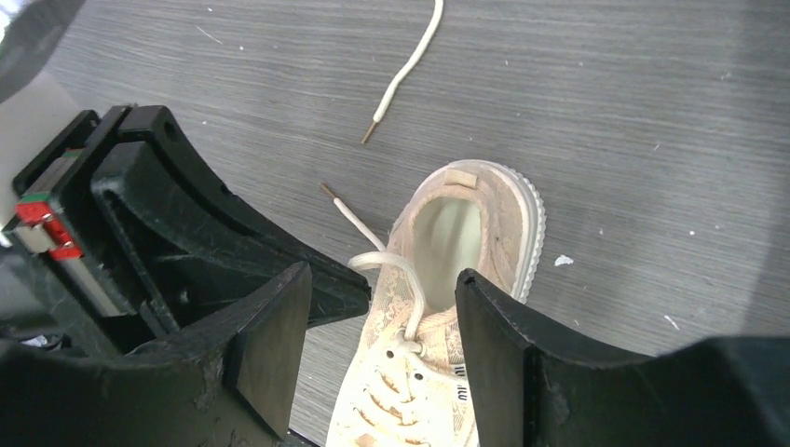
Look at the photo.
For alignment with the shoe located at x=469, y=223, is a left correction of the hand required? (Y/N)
N
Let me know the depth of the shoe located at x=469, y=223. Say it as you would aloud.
Twenty centimetres
